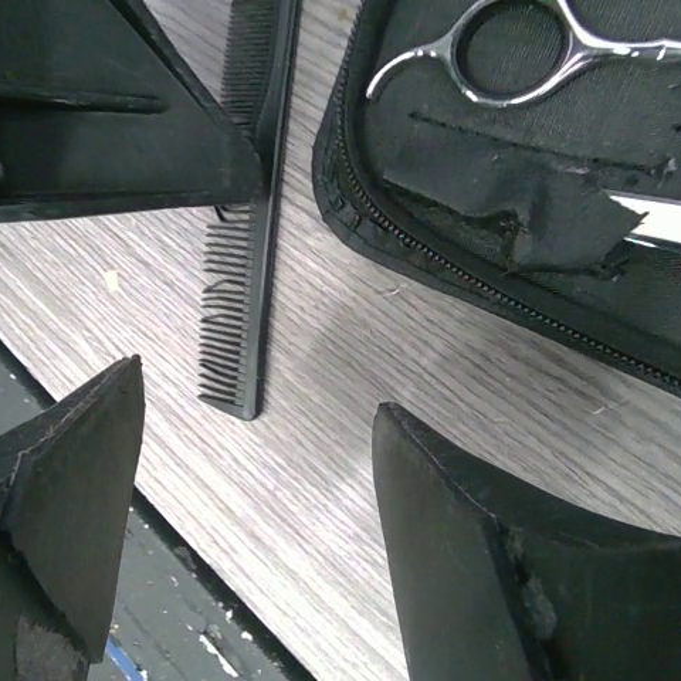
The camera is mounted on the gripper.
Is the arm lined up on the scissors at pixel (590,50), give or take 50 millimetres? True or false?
false
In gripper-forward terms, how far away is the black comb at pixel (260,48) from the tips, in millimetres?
91 millimetres
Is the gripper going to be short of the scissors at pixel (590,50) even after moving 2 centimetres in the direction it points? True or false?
true
